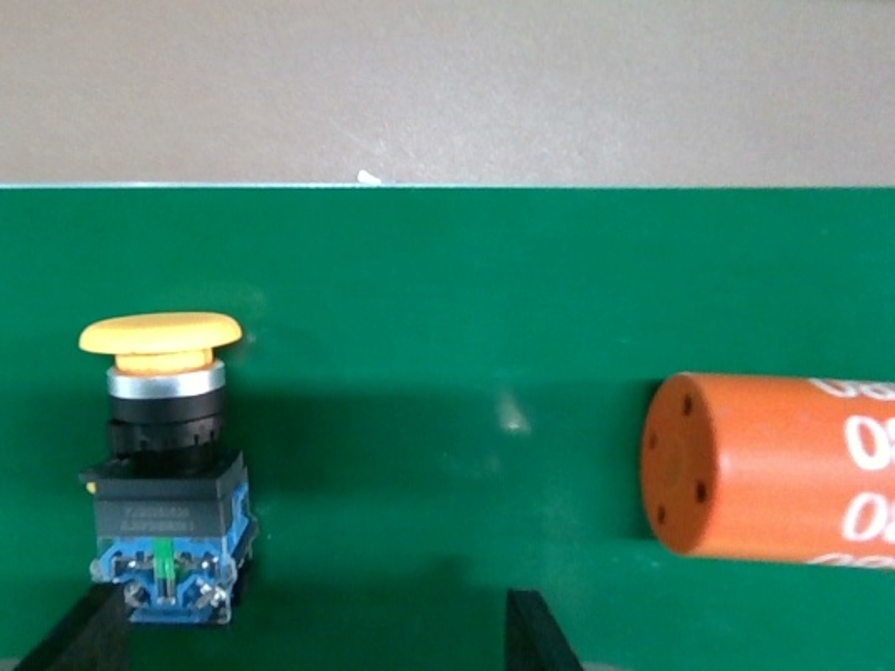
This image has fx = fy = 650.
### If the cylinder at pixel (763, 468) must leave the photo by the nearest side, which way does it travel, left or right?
right

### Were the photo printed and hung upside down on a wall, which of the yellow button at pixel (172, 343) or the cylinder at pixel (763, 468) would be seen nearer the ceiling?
the cylinder

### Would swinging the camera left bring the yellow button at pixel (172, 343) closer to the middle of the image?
yes

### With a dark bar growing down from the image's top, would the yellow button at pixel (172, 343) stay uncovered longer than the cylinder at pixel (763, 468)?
no

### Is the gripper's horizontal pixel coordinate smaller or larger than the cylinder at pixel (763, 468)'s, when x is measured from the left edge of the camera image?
smaller

